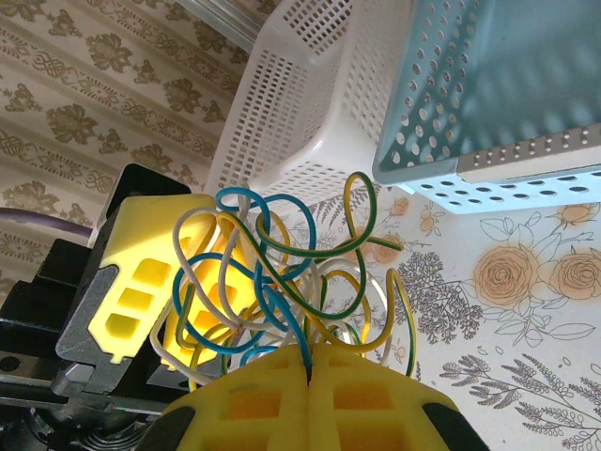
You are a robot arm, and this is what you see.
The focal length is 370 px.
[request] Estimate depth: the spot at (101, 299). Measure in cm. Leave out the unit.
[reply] 12
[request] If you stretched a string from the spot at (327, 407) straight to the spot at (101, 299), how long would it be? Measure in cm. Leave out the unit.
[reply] 9
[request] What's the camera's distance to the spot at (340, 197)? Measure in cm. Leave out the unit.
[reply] 41
